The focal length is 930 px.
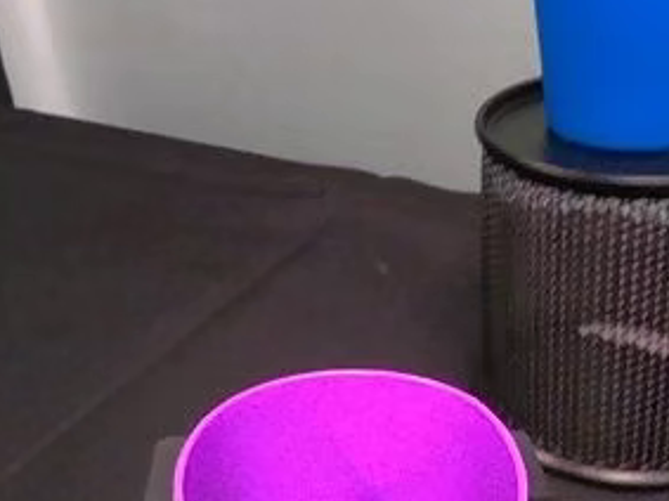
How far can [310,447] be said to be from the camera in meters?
0.16

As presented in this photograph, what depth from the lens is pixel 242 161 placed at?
503mm

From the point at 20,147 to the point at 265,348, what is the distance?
10.62 inches

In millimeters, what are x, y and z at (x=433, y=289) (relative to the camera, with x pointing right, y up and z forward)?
(39, -15, 381)

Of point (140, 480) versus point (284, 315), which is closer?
point (140, 480)

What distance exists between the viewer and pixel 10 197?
484mm

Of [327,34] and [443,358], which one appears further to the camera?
[327,34]

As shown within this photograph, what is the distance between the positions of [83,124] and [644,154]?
1.317ft

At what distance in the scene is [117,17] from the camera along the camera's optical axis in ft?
2.99

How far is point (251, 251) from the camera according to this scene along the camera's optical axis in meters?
0.42

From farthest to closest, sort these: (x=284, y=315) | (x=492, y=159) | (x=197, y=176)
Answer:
(x=197, y=176) > (x=284, y=315) > (x=492, y=159)

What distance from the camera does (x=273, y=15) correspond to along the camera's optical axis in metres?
0.81

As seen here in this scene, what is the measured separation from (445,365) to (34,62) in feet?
2.62

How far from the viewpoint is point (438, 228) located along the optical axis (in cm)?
42.1

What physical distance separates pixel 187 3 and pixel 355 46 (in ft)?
0.60

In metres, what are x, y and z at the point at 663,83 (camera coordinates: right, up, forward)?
(0.084, 0.043, 0.242)

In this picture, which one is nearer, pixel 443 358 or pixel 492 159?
pixel 492 159

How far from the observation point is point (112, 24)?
920mm

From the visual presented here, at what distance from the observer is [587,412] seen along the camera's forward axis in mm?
274

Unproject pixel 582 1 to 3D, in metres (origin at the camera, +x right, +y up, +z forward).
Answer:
(0.063, 0.064, 0.236)

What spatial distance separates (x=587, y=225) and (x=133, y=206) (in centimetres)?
27.6

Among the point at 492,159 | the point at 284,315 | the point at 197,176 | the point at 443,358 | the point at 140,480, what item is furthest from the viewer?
the point at 197,176

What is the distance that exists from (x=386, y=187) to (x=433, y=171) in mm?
355
